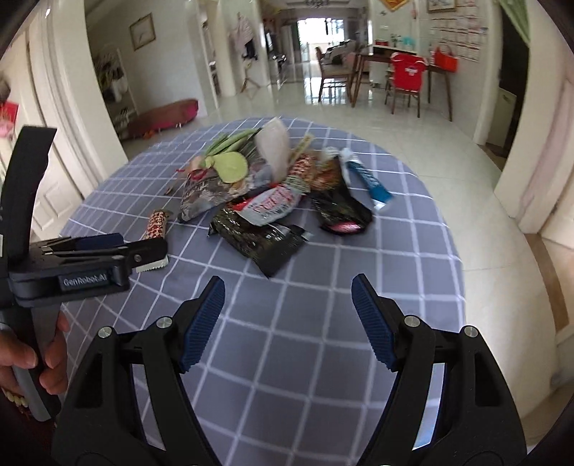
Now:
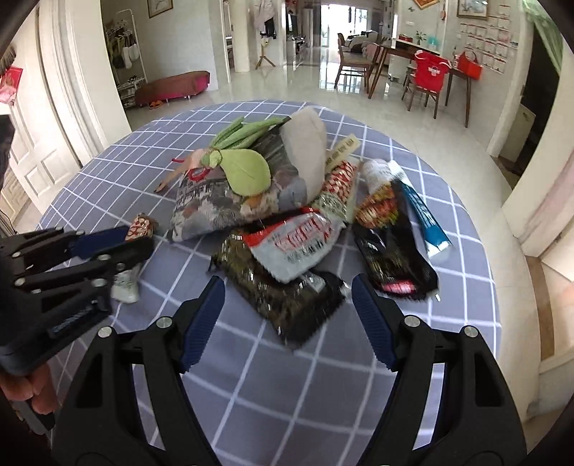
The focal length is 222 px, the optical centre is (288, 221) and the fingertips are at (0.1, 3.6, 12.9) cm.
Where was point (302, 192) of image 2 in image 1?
[269, 173]
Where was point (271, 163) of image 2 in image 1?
[249, 159]
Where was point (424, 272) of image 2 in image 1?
[364, 214]
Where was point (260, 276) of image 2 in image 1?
[243, 228]
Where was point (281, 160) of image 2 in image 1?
[255, 156]
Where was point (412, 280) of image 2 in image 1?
[356, 221]
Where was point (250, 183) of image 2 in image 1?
[234, 173]
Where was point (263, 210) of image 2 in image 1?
[243, 188]
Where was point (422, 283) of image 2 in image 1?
[363, 221]
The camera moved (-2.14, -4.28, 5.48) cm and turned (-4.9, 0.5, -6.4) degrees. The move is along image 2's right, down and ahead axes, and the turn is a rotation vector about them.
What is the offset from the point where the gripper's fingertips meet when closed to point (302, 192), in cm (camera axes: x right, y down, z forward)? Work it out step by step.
Same point in image 1: (269, 173)
Lens distortion: small
Without the rotation = (269, 173) rotated by (4.9, -0.5, 6.4) degrees = (273, 151)
Shift in y = 151 − 192 = -41 px
Pixels from centre = 151 − 221 = -70 px
Depth = (focal length × move down − pixels from centre × move ahead) / shift = (222 × (-4.28) − (-70) × 5.48) / (-41) = (-950.16 − (-383.6)) / (-41) = -566.56 / (-41) = 13.8 cm
Right of the camera = (x − centre x) × depth / focal length = (302 − 288) × 13.8 / 222 = 0.9 cm
Down from the camera = (y − centre y) × depth / focal length = (192 − 221) × 13.8 / 222 = -1.8 cm
From the fingertips = (right, down, depth) − fingertips = (0.9, -1.8, 13.8) − (0.1, 3.6, 12.9) = (0.8, -5.4, 0.9) cm
Between the fingers? no
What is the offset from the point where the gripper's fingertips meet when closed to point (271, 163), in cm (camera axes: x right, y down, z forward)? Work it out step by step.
Same point in image 1: (249, 159)
Lens distortion: too large to triangulate
Depth by eye ≈ 14.7 cm
Right of the camera = (x − centre x) × depth / focal length = (271 − 288) × 14.7 / 222 = -1.1 cm
Down from the camera = (y − centre y) × depth / focal length = (163 − 221) × 14.7 / 222 = -3.8 cm
From the fingertips = (right, down, depth) − fingertips = (-1.1, -3.8, 14.7) − (0.1, 3.6, 12.9) = (-1.2, -7.4, 1.8) cm
Between the fingers? no
